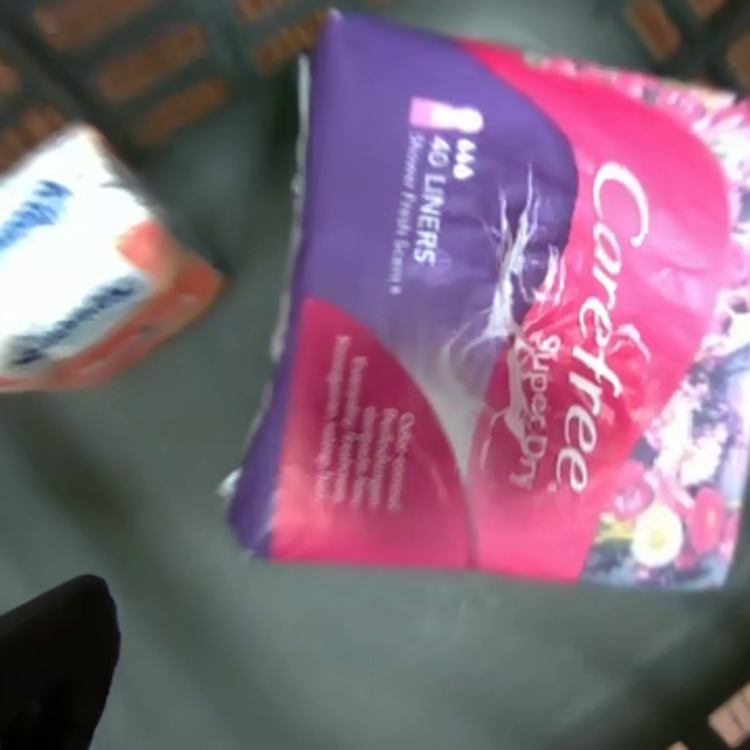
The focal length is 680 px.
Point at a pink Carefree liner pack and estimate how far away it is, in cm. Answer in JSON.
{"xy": [521, 334], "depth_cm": 15.8}
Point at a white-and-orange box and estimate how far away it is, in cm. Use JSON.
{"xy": [40, 261], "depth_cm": 12.3}
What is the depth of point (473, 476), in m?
0.160
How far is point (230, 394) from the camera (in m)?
0.205
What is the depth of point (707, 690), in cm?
21.6
